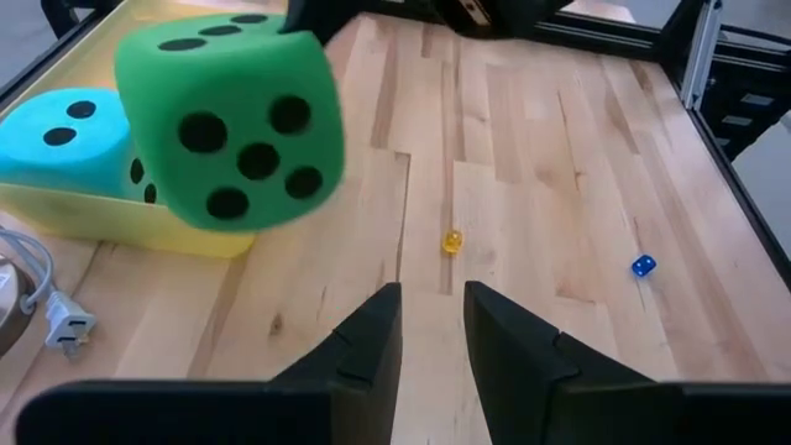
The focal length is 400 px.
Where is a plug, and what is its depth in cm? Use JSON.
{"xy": [72, 322], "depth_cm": 24.7}
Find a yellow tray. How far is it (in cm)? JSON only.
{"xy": [64, 214], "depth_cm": 26.5}
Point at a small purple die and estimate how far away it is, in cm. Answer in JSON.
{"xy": [644, 265], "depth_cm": 34.4}
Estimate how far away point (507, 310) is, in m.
0.086
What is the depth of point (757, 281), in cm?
36.2
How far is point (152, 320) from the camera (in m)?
0.269
